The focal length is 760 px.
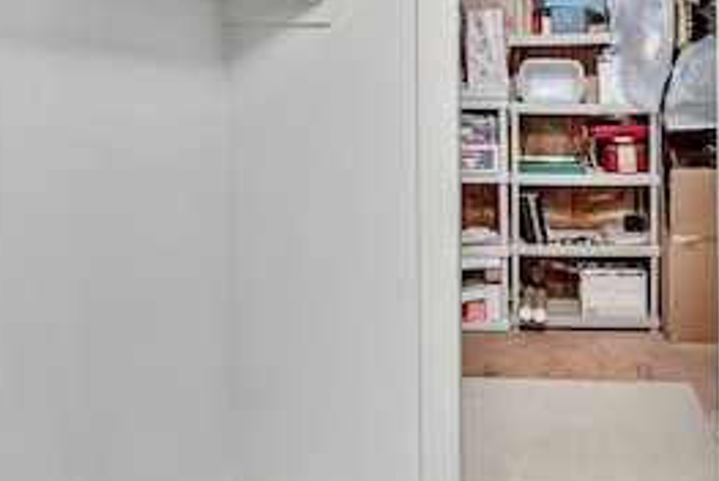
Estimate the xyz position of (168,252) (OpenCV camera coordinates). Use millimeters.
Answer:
(-402, 15, 1811)

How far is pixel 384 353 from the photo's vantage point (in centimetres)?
208

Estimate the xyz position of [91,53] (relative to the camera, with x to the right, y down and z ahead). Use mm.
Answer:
(-471, -348, 1467)

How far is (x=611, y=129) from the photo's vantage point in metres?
4.10

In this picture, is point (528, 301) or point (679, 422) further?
point (528, 301)

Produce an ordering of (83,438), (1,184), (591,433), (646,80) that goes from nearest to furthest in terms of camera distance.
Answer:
(1,184) < (83,438) < (591,433) < (646,80)

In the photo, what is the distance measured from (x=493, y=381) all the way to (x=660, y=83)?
69.3 inches

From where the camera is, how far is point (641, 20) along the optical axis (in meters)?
3.69

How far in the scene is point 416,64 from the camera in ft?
6.39

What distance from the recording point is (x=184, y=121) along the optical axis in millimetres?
1856

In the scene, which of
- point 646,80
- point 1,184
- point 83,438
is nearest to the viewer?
point 1,184

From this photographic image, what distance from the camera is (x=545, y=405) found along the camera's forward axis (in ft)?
10.6

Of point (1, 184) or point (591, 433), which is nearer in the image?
point (1, 184)

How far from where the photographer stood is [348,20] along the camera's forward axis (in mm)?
1978

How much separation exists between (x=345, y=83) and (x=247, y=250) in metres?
0.51

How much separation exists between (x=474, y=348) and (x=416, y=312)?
2.07m

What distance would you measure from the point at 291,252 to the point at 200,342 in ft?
1.01

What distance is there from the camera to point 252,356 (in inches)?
85.2

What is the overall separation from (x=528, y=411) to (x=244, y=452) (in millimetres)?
1400

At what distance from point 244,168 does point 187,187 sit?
0.25 m

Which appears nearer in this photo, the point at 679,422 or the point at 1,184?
the point at 1,184

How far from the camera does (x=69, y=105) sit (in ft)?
4.64

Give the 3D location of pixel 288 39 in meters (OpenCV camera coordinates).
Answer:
(-0.18, -0.53, 2.02)
